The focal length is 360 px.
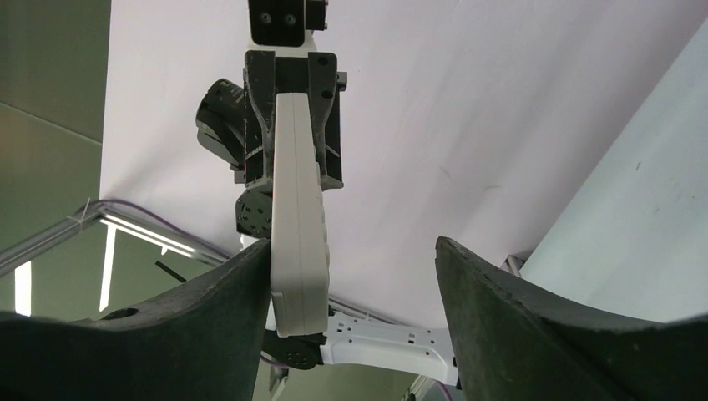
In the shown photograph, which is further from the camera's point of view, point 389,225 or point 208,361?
point 389,225

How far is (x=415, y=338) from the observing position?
509mm

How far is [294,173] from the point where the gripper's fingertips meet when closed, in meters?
0.04

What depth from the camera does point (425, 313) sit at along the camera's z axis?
2.898 ft

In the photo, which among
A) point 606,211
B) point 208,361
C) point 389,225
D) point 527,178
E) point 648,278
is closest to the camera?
point 208,361

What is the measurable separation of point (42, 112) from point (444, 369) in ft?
3.98

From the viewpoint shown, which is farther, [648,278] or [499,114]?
[499,114]

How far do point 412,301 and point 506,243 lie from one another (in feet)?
0.85

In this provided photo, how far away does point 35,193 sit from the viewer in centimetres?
111.6

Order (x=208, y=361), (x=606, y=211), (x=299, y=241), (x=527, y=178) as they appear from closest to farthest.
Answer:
(x=208, y=361) → (x=299, y=241) → (x=606, y=211) → (x=527, y=178)

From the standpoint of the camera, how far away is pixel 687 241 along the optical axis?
0.41 meters

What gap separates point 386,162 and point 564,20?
0.39 metres

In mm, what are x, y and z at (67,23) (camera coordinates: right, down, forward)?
(-706, -434, 867)

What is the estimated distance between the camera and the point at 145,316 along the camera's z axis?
2.75 inches

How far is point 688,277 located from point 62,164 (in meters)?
1.42

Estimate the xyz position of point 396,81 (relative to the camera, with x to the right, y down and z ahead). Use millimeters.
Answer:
(73, -224, 668)

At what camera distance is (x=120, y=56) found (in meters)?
0.72

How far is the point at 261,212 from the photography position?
37.6 cm

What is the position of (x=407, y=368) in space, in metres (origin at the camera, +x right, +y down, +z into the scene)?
(0.071, 0.233, 0.501)

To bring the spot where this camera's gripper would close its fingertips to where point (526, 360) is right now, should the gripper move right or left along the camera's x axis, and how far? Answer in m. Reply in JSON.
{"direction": "right", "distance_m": 0.034}

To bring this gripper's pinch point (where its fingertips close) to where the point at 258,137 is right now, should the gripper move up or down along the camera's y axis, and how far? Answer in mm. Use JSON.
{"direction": "up", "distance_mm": 63}

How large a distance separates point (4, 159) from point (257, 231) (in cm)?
119.0

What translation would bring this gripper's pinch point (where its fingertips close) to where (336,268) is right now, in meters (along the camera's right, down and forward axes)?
(-0.047, 0.142, 0.711)

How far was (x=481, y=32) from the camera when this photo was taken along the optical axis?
615mm

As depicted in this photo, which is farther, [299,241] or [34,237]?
[34,237]

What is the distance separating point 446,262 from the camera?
13.2 centimetres

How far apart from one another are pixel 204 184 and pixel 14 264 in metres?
0.35
